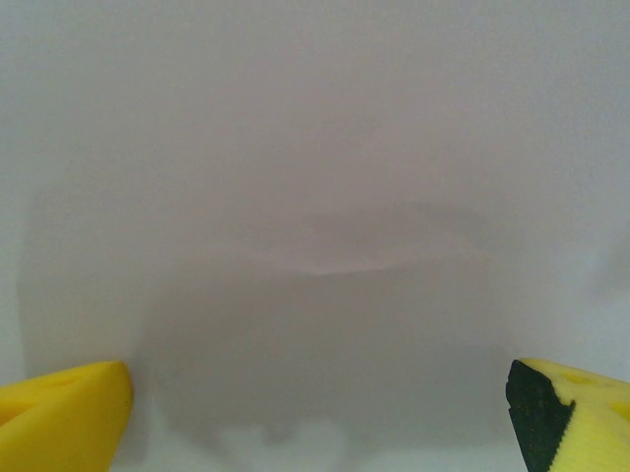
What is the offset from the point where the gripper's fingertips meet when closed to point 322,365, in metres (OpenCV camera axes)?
(0.002, -0.001, 0.007)

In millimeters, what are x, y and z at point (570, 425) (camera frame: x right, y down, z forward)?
(47, 34, 70)

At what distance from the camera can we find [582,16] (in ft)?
0.333

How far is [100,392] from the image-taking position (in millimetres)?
85

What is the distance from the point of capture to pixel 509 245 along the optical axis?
0.103m

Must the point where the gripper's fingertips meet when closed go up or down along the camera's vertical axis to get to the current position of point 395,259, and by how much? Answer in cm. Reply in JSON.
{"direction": "up", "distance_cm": 2.9}

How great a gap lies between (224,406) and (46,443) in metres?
0.040

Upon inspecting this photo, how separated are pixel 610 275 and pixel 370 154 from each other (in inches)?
2.93

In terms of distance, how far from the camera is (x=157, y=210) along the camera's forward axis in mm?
96

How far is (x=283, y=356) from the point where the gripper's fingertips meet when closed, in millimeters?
11

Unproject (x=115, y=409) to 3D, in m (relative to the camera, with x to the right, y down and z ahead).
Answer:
(-0.046, 0.041, 0.090)

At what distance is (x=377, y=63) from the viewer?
9.8 centimetres

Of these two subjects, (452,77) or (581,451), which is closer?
(581,451)

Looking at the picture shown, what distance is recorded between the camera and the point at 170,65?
0.095 m

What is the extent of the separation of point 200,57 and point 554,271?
0.355 feet

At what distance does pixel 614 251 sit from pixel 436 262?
5.0 cm

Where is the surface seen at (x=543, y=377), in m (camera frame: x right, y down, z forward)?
(0.047, 0.029, 0.078)

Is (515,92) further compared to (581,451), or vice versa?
(515,92)

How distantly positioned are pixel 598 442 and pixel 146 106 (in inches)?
4.51

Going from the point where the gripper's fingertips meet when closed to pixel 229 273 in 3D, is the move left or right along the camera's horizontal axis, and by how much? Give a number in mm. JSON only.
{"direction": "left", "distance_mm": 22}

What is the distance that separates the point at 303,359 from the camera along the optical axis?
0.101 meters

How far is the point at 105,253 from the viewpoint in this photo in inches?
3.78

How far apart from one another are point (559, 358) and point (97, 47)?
145 millimetres

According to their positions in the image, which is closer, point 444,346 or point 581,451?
point 581,451

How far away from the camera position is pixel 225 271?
98 mm
